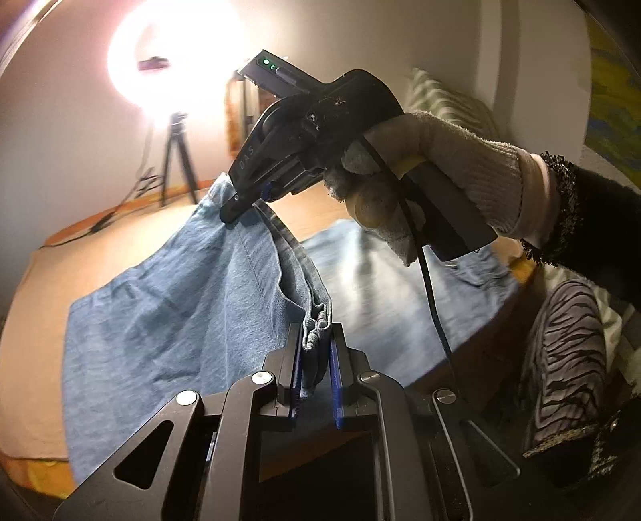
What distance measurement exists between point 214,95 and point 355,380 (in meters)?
0.596

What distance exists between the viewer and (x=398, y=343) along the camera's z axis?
220 millimetres

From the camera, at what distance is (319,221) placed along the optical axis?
371mm

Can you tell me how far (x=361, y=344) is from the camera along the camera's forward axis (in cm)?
21.4

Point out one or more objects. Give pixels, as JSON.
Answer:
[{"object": "ring light", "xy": [172, 60]}]

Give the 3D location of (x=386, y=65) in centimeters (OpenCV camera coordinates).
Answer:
(21.3, -62.9, 56.2)

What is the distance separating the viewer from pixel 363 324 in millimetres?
229

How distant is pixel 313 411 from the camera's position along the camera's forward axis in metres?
0.164

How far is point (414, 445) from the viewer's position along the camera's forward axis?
4.7cm

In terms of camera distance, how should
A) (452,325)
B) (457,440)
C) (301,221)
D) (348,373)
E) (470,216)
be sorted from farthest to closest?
(301,221) > (452,325) > (470,216) > (348,373) > (457,440)

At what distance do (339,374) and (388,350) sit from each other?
0.152 m

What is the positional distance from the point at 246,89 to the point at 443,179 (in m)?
0.523

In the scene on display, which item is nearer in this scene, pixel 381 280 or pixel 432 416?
pixel 432 416

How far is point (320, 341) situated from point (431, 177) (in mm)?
99

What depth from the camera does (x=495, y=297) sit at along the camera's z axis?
25.2 cm

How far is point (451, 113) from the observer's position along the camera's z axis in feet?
1.760

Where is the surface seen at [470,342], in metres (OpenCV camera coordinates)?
(0.166, 0.083, 0.223)
